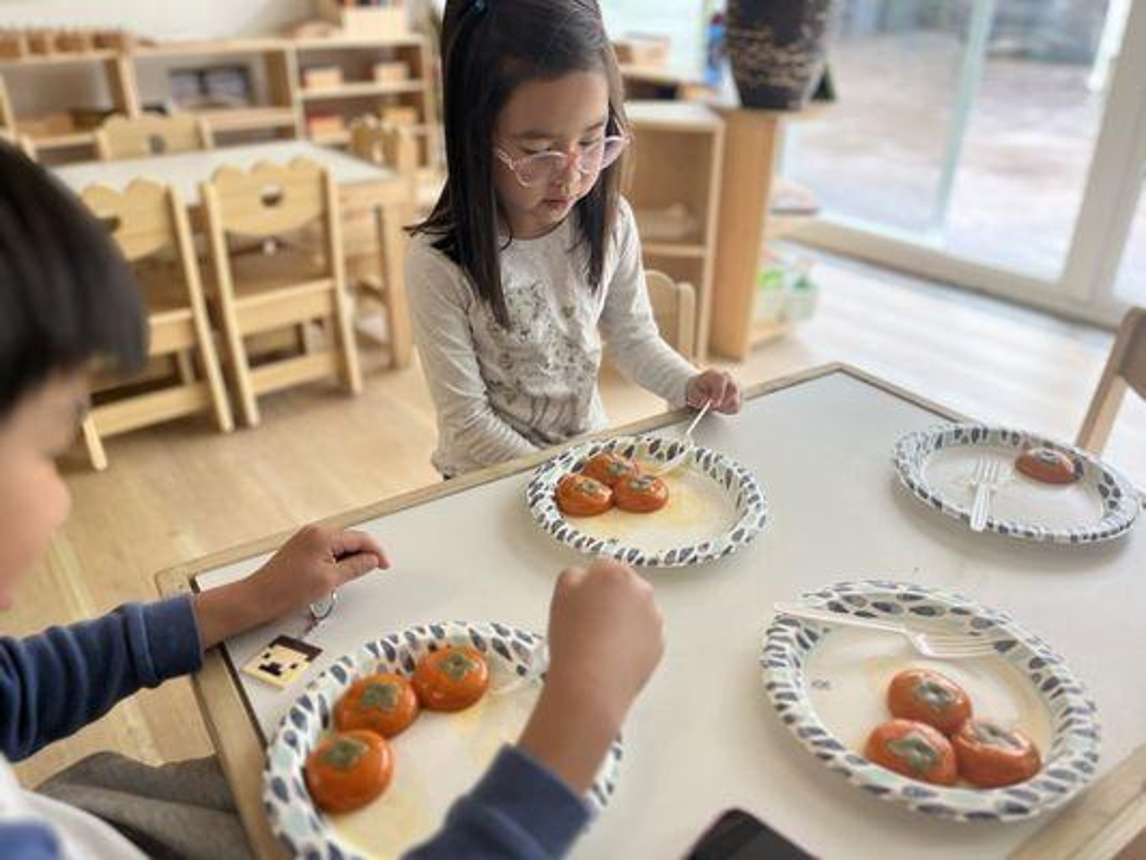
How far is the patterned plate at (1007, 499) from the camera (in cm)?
90.8
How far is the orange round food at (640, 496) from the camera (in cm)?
86.9
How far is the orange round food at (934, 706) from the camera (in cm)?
62.5
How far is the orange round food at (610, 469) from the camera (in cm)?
90.4
